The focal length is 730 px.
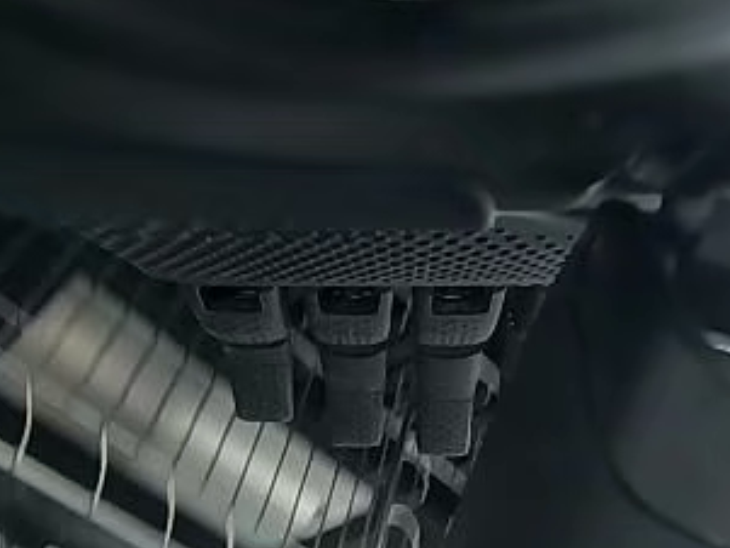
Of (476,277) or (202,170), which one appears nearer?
(202,170)

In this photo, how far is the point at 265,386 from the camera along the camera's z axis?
0.17m

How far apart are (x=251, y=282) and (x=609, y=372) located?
58mm

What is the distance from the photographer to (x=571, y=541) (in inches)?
2.32

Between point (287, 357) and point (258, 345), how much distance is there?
0.01m

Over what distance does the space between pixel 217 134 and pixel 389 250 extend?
0.125 ft

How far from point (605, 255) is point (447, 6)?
0.02 m

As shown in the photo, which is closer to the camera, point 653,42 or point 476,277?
point 653,42

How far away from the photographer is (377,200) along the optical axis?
62mm

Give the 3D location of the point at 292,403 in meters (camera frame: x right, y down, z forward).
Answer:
(-0.018, 0.032, 0.181)

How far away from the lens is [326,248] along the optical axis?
0.09 metres

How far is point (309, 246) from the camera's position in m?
0.09

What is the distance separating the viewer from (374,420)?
0.20 meters

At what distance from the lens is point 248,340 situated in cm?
15.5

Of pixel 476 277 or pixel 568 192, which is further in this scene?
pixel 476 277

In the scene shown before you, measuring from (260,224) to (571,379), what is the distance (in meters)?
0.03

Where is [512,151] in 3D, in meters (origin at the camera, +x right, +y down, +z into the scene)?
(0.011, -0.009, 0.056)

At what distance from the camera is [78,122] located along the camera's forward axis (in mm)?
56

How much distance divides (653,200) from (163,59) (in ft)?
0.12

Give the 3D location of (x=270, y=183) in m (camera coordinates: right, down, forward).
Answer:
(-0.007, -0.007, 0.061)

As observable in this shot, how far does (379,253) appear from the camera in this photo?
0.09 meters
